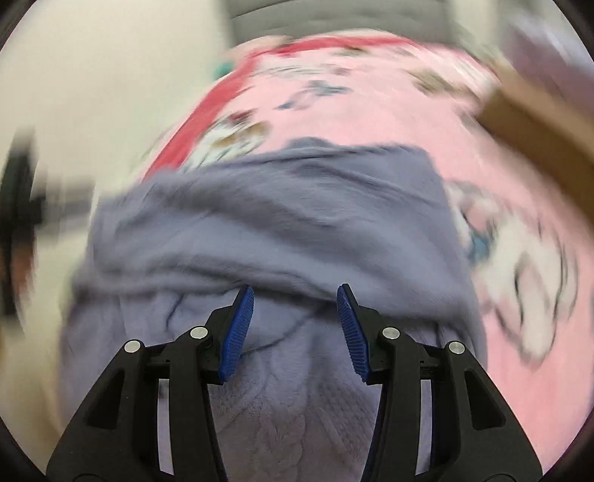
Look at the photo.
Input: From the camera, how far is the point at (464,259)? Use a full sentence.
Output: In camera coordinates, the point at (464,259) has a depth of 16.7 centimeters.
Input: I want to know how far the point at (464,234) is from the camera. Use a full sentence.
Output: Looking through the camera, the point at (464,234) is about 18.8 centimeters away.
Input: camera-to-point at (330,174) minus camera-to-point at (299,249)? Use a full sentence.
Output: Measured from the camera, the point at (330,174) sits behind the point at (299,249) by 3.1 centimeters.
Input: What distance separates the point at (388,373) from the camera? Use a full sentence.
Output: The image puts the point at (388,373) at a depth of 6.2 centimeters.
Input: Depth estimate for the point at (405,347), please. Use a full sentence.
Output: The point at (405,347) sits 6.7 centimeters from the camera.
Input: The point at (330,174) from the point at (405,347), distance? Use a full sentence.
Output: The direct distance between the point at (330,174) and the point at (405,347) works out to 19.5 centimeters.
Input: Is the point at (171,121) nearer than 40 centimeters to the camera or not? (yes/no)
Output: No
